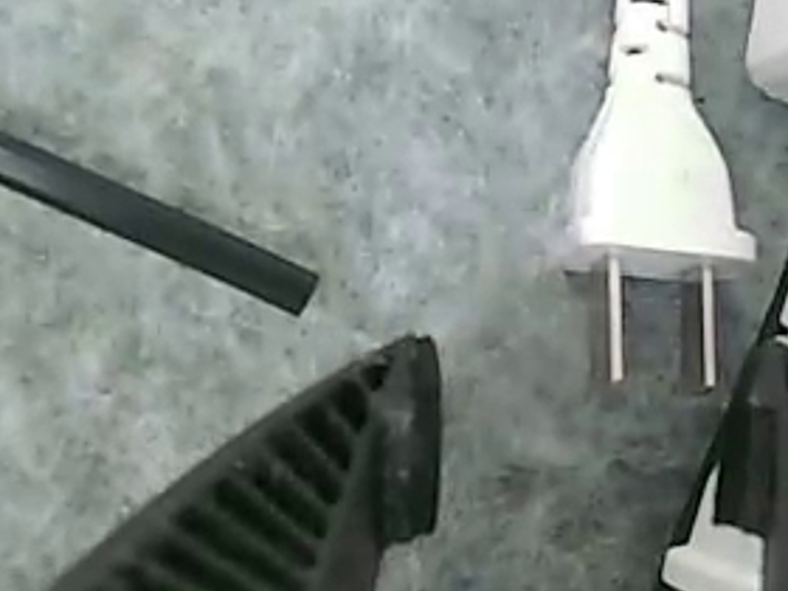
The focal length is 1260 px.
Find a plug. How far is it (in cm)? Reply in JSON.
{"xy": [659, 181], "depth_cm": 14.9}
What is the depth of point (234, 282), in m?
0.137
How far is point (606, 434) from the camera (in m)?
0.152
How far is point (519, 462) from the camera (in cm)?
14.8
